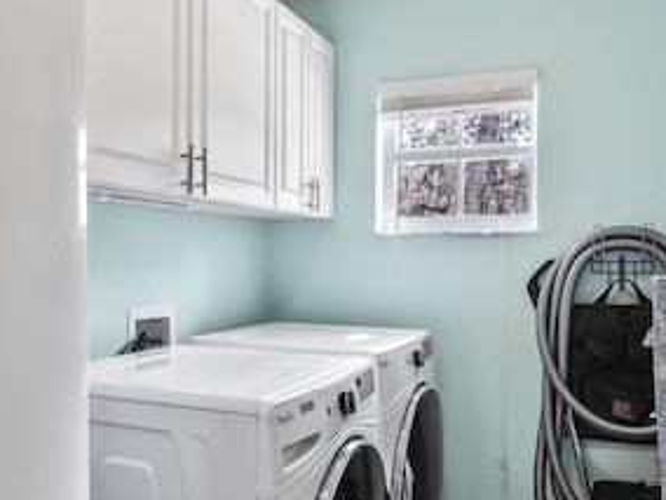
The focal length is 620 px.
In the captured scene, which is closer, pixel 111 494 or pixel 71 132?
pixel 71 132

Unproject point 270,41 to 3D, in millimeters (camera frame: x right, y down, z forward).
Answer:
(-235, -755, 2246)

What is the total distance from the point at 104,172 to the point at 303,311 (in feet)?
5.35

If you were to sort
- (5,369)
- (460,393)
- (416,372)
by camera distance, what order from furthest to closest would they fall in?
(460,393), (416,372), (5,369)

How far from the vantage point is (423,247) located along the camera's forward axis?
2.76 meters

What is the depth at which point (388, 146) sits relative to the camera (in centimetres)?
282

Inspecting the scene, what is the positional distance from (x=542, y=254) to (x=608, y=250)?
0.84 ft

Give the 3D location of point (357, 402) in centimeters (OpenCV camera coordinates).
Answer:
(5, 38, 157)

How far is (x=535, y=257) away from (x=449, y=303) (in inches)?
15.6

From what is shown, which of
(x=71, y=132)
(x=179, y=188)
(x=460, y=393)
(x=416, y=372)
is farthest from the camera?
(x=460, y=393)

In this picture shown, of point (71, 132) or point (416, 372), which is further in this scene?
point (416, 372)

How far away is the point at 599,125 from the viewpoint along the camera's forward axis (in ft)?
8.38

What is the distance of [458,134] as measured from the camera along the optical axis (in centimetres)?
273

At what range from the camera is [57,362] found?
83cm

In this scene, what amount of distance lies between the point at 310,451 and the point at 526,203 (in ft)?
5.45

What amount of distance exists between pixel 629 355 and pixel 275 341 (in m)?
1.28

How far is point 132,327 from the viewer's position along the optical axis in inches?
79.0

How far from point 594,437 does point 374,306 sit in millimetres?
999

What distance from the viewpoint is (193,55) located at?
5.84 feet

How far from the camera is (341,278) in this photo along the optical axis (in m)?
2.88

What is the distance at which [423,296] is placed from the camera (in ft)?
9.02

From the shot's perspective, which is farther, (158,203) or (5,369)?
(158,203)

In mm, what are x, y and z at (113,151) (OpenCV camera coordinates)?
(-535, -237, 1459)
